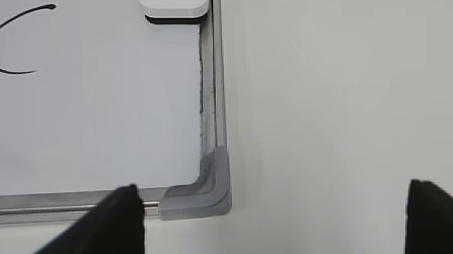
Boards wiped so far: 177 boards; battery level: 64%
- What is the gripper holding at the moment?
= Nothing that can be seen.
- What lateral offset separates the spot near <211, 91> from the gripper's fingertips (inches)? Use signs: + is right.
= -1.8
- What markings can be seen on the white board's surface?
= There are thin, dark curved lines near its left side.
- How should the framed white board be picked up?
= Grip it by its frame and keep it level, so that anything resting on it doesn't slide off.
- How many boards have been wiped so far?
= 177 boards
